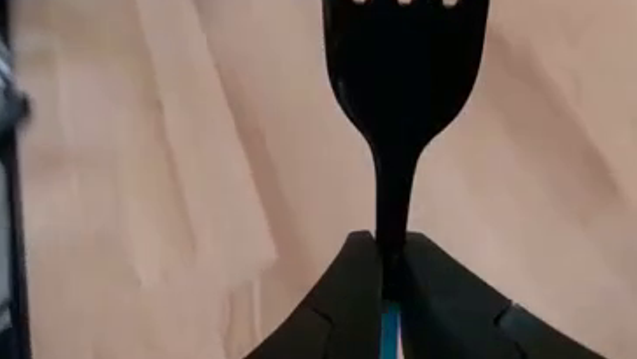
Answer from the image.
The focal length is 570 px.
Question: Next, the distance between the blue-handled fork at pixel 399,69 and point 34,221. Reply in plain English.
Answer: About 15.3 in, straight-line.

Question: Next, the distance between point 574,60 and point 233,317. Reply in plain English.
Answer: About 7.5 in, straight-line.

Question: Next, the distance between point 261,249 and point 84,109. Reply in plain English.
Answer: About 8.2 in, straight-line.

